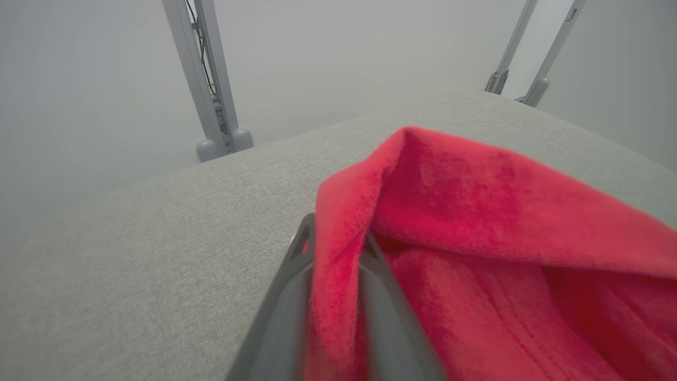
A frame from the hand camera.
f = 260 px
What distance separates pixel <95, 93> from the camera?
(1) 36 in (2) 15 in (3) 23 in (4) 57 in
Answer: 2
Answer this for the image: pixel <398, 23> closer to the camera than pixel <583, 50>?
(1) No (2) Yes
Answer: 2
Is pixel <141, 282> less than 3 in away from where the picture was taken?
(1) No (2) Yes
Answer: 1
Quick one: pixel <474, 64> or pixel <367, 88>, which is farther out from the camera?
(1) pixel <474, 64> (2) pixel <367, 88>
Answer: 1
